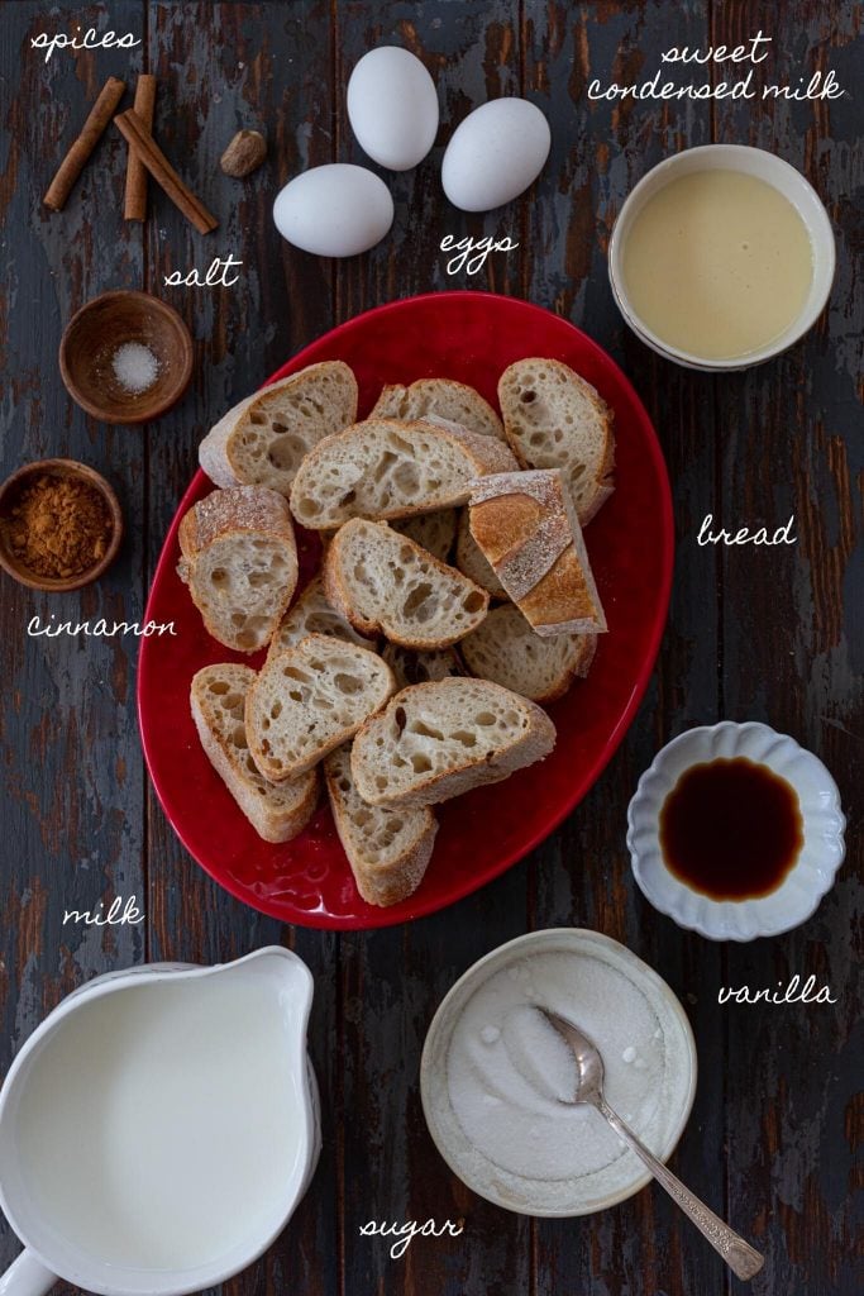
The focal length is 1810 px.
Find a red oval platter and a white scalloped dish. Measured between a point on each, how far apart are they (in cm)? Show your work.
Red oval platter: pixel (578, 716), depth: about 90.0 cm
White scalloped dish: pixel (808, 856), depth: about 90.7 cm
Gap in the image plane: about 13.6 cm
Depth gap = 90.7 - 90.0 = 0.7 cm
Straight-line distance = sqrt(gap in the image plane^2 + depth gap^2) = sqrt(13.6^2 + 0.7^2) = 13.6 cm
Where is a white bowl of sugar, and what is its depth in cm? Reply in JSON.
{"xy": [528, 1081], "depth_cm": 91.4}
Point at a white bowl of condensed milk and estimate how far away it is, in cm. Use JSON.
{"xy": [720, 258], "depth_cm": 89.7}
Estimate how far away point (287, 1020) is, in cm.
86.7
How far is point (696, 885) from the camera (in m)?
0.91
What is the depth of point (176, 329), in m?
0.94
